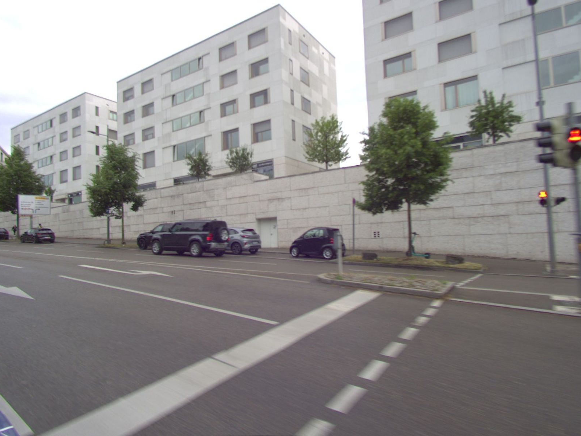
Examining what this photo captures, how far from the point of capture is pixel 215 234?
17534mm

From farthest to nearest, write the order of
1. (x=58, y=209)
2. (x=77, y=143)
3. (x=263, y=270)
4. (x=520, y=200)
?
(x=77, y=143), (x=58, y=209), (x=520, y=200), (x=263, y=270)

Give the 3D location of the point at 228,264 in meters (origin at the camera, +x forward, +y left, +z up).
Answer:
(15.57, 2.68, -1.97)

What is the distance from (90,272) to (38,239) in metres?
26.8

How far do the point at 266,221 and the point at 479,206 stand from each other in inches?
563

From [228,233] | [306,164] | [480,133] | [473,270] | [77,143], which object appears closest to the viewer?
[473,270]

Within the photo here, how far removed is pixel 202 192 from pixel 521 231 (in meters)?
23.1

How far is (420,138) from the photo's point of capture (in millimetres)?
15435

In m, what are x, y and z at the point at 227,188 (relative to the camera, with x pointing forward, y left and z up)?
(29.99, 5.32, 2.40)

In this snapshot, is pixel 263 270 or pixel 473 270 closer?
pixel 263 270

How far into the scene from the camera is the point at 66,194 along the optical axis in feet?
174

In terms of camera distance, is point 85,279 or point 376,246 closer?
point 85,279

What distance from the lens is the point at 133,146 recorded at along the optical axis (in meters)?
45.2

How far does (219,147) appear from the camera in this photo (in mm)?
37171

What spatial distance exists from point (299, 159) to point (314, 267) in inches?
824

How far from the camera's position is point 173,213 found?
33.3m

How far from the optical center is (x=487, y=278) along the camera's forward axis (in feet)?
43.1

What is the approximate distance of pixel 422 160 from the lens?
15739 millimetres

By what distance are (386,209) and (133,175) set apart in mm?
19392

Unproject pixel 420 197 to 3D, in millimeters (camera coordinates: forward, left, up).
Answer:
(16113, -5567, 848)

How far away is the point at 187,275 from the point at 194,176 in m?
24.6

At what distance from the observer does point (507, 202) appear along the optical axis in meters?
20.0

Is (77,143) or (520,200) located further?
(77,143)
